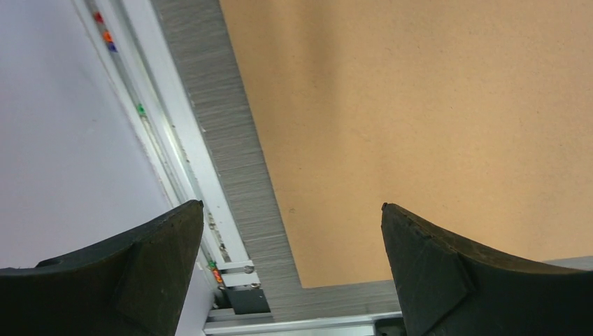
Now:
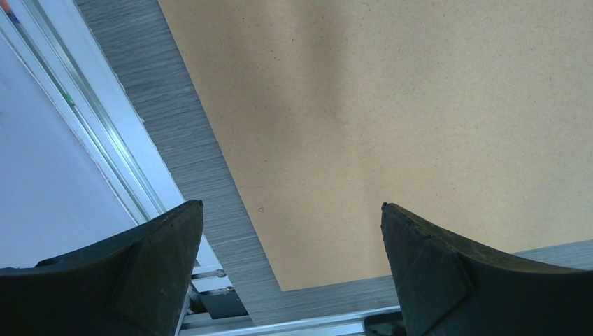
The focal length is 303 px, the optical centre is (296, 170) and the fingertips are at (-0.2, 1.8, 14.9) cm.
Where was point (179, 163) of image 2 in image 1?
[227, 167]
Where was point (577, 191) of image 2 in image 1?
[572, 200]
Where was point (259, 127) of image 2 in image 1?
[298, 140]
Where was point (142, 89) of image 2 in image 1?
[207, 105]
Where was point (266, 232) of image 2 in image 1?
[295, 231]
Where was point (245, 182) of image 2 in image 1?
[281, 185]
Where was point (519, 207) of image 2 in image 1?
[520, 215]
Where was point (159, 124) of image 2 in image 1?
[216, 134]
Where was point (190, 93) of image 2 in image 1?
[245, 110]
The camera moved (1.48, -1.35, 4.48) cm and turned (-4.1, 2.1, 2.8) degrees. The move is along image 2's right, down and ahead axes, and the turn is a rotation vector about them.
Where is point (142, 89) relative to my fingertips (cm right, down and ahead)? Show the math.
In image 1: (207, 105)
Lens distortion: small
Corrected for the turn = (207, 105) rotated by (4.1, -2.1, -2.8) degrees = (189, 86)
Disparity in x = 189 − 142 = 47 px
Pixels from centre = 189 − 296 = -107 px
Depth = (focal length × move right − pixels from centre × move ahead) ÷ disparity = (303 × 1.48 − (-107) × 4.48) ÷ 47 = (448.44 − (-479.36)) ÷ 47 = 927.8 ÷ 47 = 19.7 cm
Right of the camera = (x − centre x) × depth ÷ focal length = (142 − 296) × 19.7 ÷ 303 = -10.0 cm
Down from the camera = (y − centre y) × depth ÷ focal length = (89 − 170) × 19.7 ÷ 303 = -5.3 cm
From the fingertips = (right, down, depth) − fingertips = (-10.0, -5.3, 19.7) − (-0.2, 1.8, 14.9) = (-9.8, -7.1, 4.8) cm
Is that point where the fingertips would close? no
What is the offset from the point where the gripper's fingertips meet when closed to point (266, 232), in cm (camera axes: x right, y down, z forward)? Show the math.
In image 1: (295, 231)
Lens distortion: small
Corrected for the turn = (295, 231) rotated by (4.1, -2.1, -2.8) degrees = (286, 209)
Disparity in y = 209 − 232 = -23 px
Pixels from centre = 209 − 170 = 39 px
Depth = (focal length × move down − pixels from centre × move ahead) ÷ disparity = (303 × (-1.35) − 39 × 4.48) ÷ (-23) = (-409.05 − 174.72) ÷ (-23) = -583.77 ÷ (-23) = 25.4 cm
Right of the camera = (x − centre x) × depth ÷ focal length = (266 − 296) × 25.4 ÷ 303 = -2.5 cm
Down from the camera = (y − centre y) × depth ÷ focal length = (232 − 170) × 25.4 ÷ 303 = 5.2 cm
From the fingertips = (right, down, depth) − fingertips = (-2.5, 5.2, 25.4) − (-0.2, 1.8, 14.9) = (-2.3, 3.4, 10.5) cm
Is that point where the fingertips would close? no
